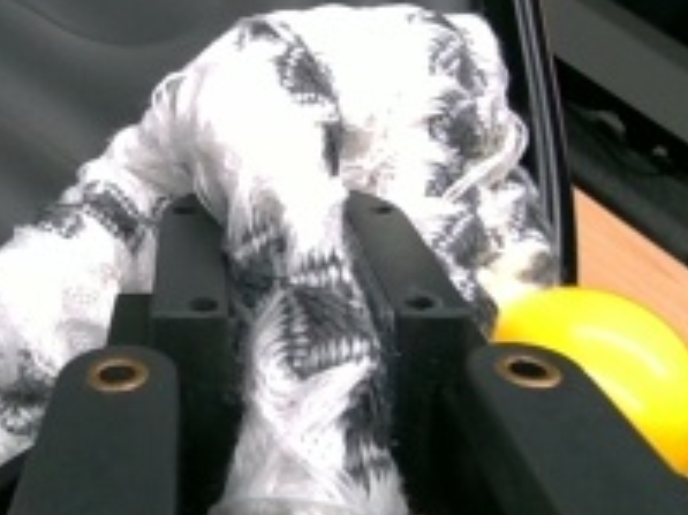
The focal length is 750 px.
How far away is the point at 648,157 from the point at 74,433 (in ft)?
6.773

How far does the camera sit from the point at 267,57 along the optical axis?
9.8 centimetres

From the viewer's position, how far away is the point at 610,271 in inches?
15.48

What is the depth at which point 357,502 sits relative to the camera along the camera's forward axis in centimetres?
7.4

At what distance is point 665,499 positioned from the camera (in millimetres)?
61

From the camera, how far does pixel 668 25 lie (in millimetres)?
1616

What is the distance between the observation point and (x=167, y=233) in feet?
0.298

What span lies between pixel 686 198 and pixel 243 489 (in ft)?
6.758

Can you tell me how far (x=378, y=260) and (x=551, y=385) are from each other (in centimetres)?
2.2

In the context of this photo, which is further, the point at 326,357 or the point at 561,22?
the point at 561,22

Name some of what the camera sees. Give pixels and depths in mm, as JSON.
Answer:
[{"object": "cloth", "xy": [312, 133], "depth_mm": 93}]

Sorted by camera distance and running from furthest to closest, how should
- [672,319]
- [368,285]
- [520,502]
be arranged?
[672,319], [368,285], [520,502]

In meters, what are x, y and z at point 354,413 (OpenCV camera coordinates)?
(0.001, 0.015, 0.077)

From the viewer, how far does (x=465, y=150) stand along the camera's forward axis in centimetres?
11.5

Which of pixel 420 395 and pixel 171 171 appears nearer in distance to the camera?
pixel 420 395

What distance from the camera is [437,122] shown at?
113 millimetres

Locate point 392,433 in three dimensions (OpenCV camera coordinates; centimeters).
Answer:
(0.5, 1.8, 8.1)

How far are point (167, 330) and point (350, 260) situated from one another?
23 mm
